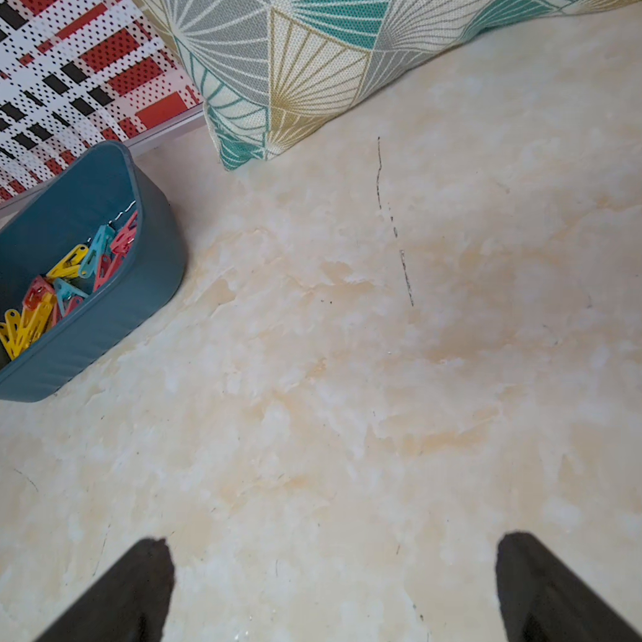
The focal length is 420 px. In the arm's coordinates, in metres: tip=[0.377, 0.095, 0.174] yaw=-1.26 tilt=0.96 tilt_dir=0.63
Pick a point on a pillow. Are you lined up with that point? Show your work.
Pillow: at (285, 39)
Going straight down, the gripper lands at: (448, 552)
Gap right in the image ≈ -0.049 m
Gap up in the image ≈ 0.269 m
Image right, in the arm's axes = (cos(yaw), sin(yaw)) = (cos(-1.26), sin(-1.26)) = (0.306, -0.952)
Image up, in the arm's axes = (-sin(yaw), cos(yaw)) = (0.952, 0.306)
Move = gap right * image right + gap up * image up = -0.049 * (0.306, -0.952) + 0.269 * (0.952, 0.306) = (0.241, 0.129) m
Target = tip + move = (0.377, 0.095) + (0.241, 0.129) = (0.618, 0.224) m
Distance to move = sqrt(0.241^2 + 0.129^2) = 0.273 m
Lined up (within 0.02 m)? 0.273 >= 0.02, so no
